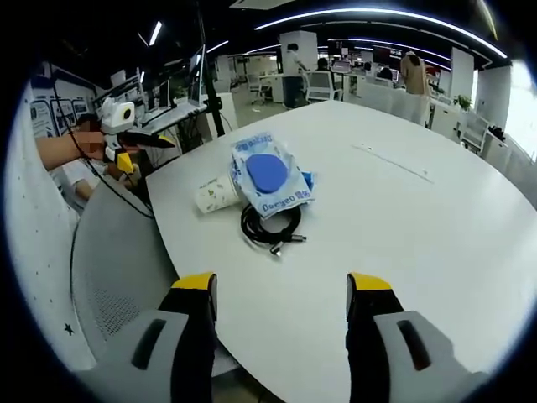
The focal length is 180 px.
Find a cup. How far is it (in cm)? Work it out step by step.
Position in the image: (216, 195)
Edge pixels: (210, 181), (220, 208)
Apparent size = √((220 − 210)² + (208 − 181)²) = 29 px
Physical size ≈ 5.5 cm
Depth = focal length × physical size ÷ apparent size = 180 × 5.5 ÷ 29 = 34.1 cm
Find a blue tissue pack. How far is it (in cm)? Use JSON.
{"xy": [265, 172], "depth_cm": 35.1}
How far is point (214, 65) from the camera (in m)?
4.178
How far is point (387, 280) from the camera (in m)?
0.208
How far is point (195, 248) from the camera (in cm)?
28.7
